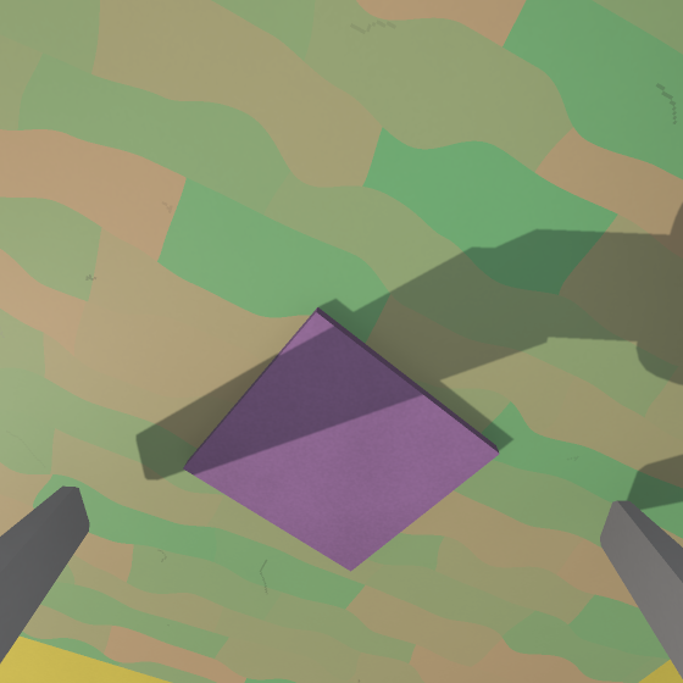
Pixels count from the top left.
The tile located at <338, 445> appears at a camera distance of 8.4 centimeters.
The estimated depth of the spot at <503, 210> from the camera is 6.7 centimeters.
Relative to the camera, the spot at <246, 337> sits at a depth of 7.8 centimeters.
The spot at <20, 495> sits 9.8 centimeters from the camera.
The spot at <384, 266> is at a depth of 7.2 centimeters.
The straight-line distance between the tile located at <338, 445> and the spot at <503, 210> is 5.2 centimeters.
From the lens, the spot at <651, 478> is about 8.7 centimeters away.
